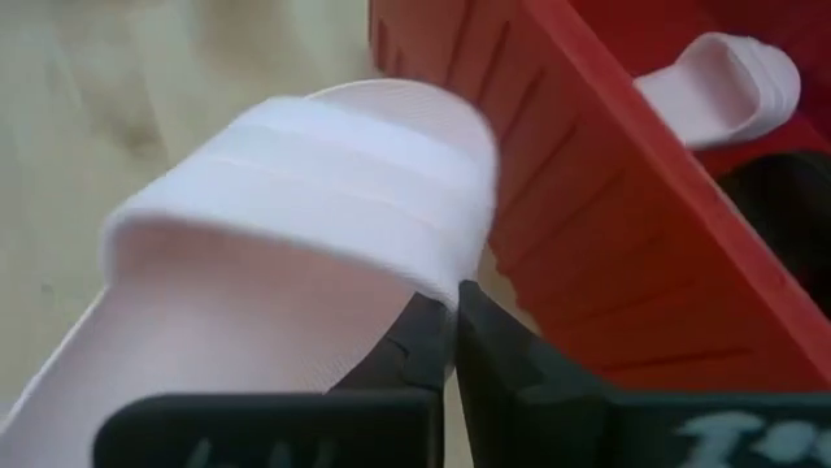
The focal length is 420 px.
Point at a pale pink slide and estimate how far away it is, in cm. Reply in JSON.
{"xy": [722, 96], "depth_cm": 39.8}
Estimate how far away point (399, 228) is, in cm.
11.2
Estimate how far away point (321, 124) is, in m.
0.139
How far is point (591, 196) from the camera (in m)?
0.196
